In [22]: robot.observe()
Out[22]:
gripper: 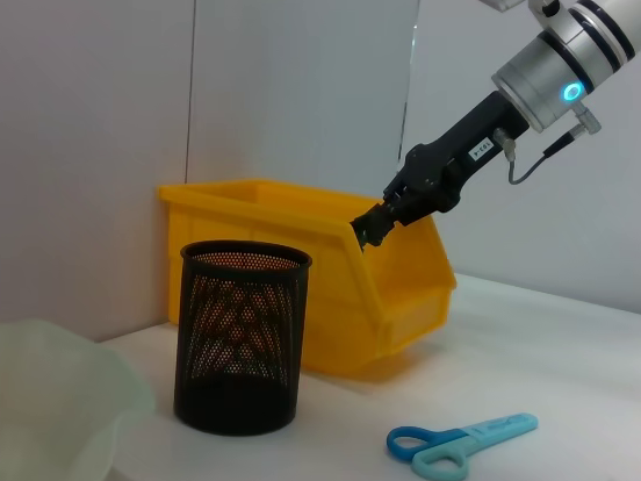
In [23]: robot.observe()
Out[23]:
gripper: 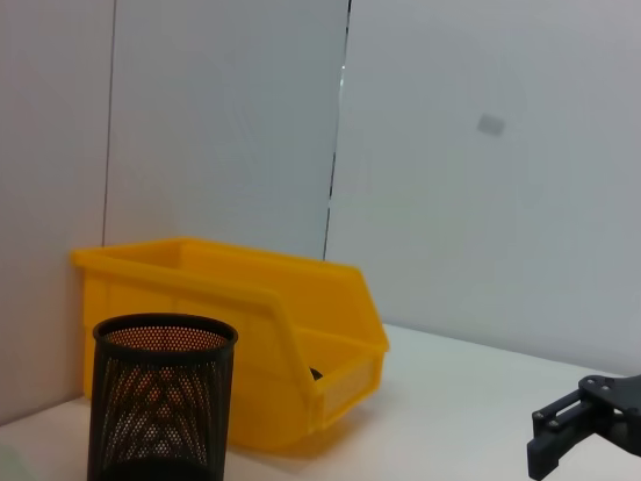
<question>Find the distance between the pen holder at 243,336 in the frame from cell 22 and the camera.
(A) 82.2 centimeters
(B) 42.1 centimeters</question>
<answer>B</answer>
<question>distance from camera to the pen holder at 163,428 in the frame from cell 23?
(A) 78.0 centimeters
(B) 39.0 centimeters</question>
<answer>B</answer>
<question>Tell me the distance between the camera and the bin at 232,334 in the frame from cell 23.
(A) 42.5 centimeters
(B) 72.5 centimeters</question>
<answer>A</answer>
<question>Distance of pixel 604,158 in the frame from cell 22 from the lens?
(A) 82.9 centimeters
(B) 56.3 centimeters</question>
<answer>A</answer>
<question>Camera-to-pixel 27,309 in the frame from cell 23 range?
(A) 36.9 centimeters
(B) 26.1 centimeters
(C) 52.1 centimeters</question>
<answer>C</answer>
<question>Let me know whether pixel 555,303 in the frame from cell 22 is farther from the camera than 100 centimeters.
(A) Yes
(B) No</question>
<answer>B</answer>
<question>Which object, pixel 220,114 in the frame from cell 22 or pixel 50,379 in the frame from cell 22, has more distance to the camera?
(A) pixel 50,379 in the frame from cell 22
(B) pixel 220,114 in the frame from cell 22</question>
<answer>B</answer>
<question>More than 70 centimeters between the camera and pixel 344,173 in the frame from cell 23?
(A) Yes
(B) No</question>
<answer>A</answer>
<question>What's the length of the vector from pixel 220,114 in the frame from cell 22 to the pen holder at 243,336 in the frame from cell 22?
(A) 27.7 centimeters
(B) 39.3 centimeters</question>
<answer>A</answer>
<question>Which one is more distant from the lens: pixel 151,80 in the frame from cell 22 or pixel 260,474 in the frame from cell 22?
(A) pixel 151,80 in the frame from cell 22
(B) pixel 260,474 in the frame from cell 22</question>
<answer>A</answer>
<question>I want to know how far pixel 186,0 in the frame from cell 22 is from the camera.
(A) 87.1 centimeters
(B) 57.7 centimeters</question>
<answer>B</answer>
